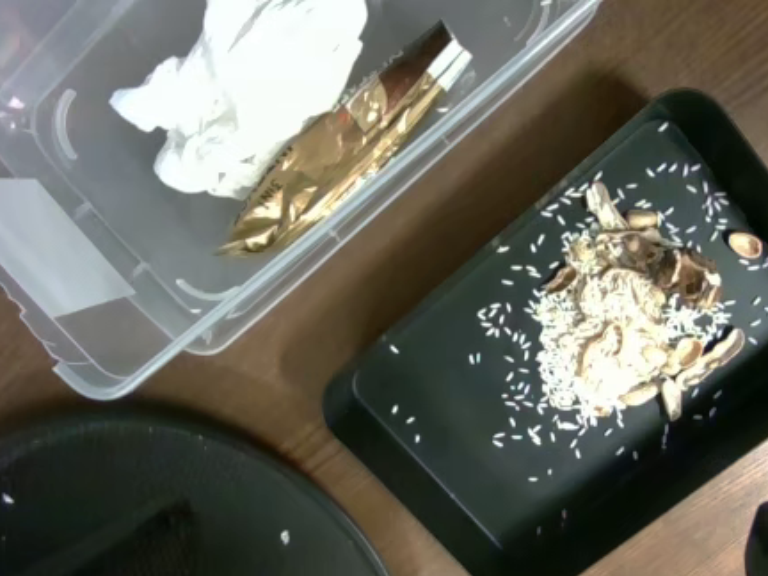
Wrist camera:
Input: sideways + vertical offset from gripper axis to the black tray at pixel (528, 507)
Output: 1.5 inches to the right; 7.9 inches down
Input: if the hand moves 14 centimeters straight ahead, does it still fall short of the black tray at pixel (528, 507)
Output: yes
